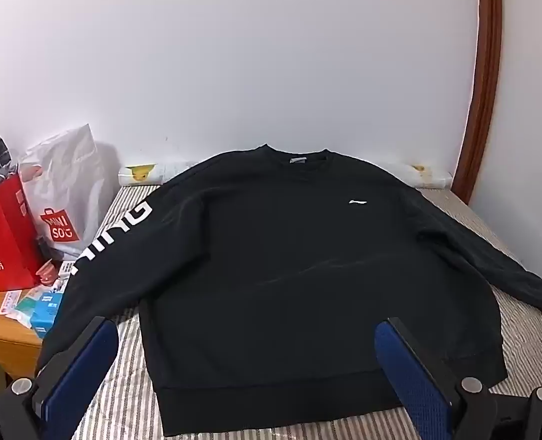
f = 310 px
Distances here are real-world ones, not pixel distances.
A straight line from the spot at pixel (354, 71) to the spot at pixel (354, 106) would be 0.089 m long.
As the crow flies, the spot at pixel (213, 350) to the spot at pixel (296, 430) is 0.136 m.
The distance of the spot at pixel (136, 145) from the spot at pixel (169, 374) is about 0.568 m.
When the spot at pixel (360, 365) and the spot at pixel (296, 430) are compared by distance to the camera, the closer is the spot at pixel (296, 430).
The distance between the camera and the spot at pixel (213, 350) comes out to 0.333 m.
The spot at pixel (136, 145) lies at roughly 0.684 m from the camera.
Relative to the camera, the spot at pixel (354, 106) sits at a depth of 0.698 m.
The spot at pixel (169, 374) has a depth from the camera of 0.296 m.
